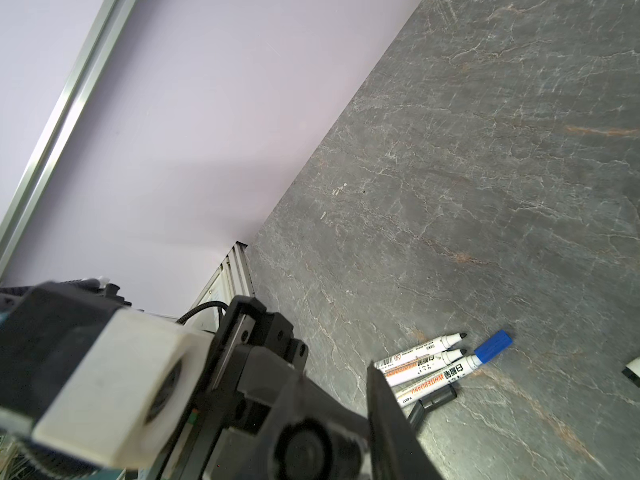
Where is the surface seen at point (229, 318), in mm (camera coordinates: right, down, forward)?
(-51, 41, 157)

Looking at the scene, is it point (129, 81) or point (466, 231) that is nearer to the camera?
point (466, 231)

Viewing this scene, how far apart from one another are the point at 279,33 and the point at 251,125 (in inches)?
6.61

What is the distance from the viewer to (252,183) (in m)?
0.644

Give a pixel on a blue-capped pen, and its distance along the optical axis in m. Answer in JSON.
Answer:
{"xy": [446, 374], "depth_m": 0.271}

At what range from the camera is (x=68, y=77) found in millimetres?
436

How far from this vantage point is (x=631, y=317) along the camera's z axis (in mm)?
198

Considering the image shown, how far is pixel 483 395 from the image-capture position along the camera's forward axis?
25.4 cm

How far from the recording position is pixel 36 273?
0.597 m

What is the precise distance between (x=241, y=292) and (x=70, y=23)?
0.504m

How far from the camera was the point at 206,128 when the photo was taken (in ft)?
1.799

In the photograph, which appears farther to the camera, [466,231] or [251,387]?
[466,231]

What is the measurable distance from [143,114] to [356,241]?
44.2 centimetres

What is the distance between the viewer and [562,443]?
0.207 meters

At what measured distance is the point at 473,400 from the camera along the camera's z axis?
0.847 ft

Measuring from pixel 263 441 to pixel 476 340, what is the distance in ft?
0.908

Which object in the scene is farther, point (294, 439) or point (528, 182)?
point (528, 182)

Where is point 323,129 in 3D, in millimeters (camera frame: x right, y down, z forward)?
(11, -244, 627)
